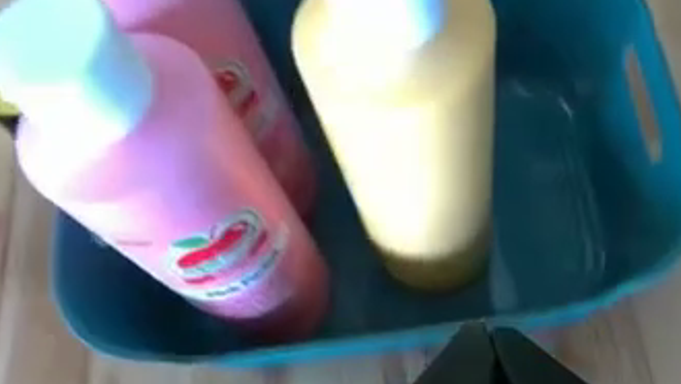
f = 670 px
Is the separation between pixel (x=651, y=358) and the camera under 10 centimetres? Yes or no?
no
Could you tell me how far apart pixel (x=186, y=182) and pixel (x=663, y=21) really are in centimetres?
25.3 centimetres
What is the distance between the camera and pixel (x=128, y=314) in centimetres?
23.5 centimetres
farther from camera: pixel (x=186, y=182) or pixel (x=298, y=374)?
pixel (x=298, y=374)
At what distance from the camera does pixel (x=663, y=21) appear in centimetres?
31.1 centimetres
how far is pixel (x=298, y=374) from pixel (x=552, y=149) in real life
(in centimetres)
14.5 centimetres
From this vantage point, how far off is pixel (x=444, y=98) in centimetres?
15.6 centimetres
